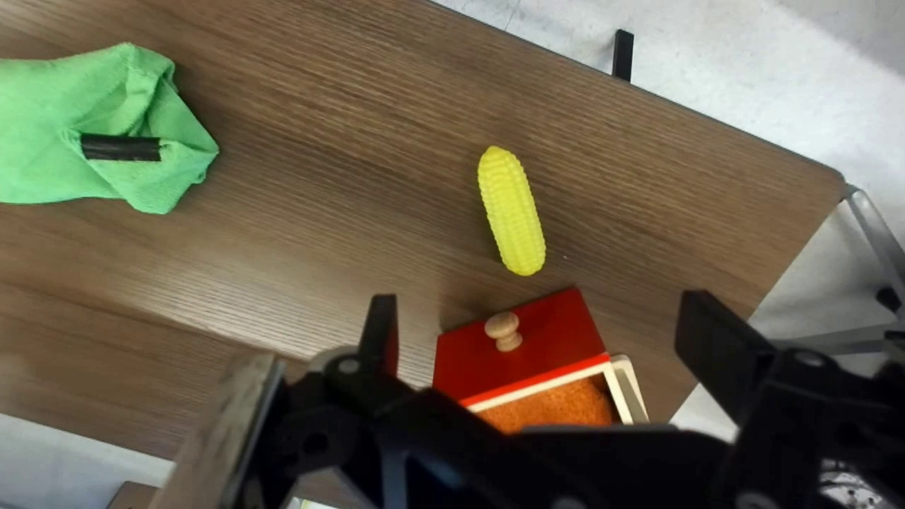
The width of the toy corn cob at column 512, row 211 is 1.2 inches.
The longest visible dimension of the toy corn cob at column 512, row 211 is 3.5 inches.
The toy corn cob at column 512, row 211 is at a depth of 12.9 inches.
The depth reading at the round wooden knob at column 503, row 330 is 14.2 inches.
